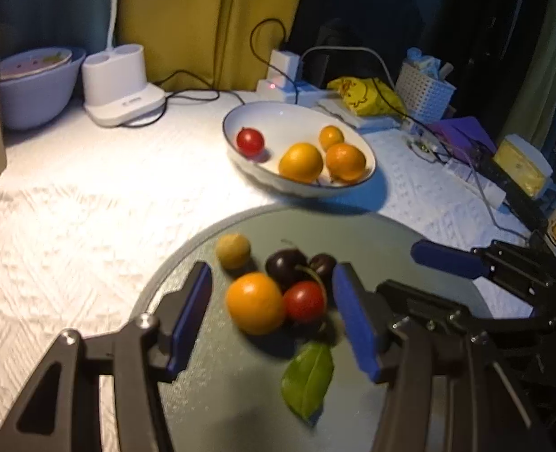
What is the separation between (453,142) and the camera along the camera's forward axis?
417 millimetres

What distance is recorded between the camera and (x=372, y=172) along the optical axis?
10.78 inches

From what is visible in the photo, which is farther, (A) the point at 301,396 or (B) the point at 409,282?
(B) the point at 409,282

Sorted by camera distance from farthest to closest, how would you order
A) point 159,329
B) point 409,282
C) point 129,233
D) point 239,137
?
point 239,137 → point 409,282 → point 129,233 → point 159,329

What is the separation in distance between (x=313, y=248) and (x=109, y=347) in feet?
0.573

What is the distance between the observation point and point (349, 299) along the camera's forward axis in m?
0.100

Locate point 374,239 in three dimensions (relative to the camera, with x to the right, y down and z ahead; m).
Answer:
(0.089, 0.014, 0.246)

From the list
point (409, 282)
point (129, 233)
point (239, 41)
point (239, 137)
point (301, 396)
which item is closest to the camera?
point (301, 396)

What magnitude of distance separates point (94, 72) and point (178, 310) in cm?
32.6

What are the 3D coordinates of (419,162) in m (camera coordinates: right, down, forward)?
(0.227, -0.097, 0.391)

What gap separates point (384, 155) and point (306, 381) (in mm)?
333

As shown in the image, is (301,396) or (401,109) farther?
(401,109)

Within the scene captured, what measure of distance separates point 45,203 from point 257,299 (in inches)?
7.87

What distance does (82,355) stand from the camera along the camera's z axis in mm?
63

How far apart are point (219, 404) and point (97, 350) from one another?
88mm

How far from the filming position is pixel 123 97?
0.294m

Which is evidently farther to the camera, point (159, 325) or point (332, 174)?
point (332, 174)

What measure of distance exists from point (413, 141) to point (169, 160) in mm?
409

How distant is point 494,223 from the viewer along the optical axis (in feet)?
1.077

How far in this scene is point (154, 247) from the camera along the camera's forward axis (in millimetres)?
188

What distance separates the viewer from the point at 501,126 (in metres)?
0.720

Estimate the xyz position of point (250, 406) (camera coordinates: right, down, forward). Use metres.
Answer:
(-0.014, 0.102, 0.131)

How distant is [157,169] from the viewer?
0.804 ft
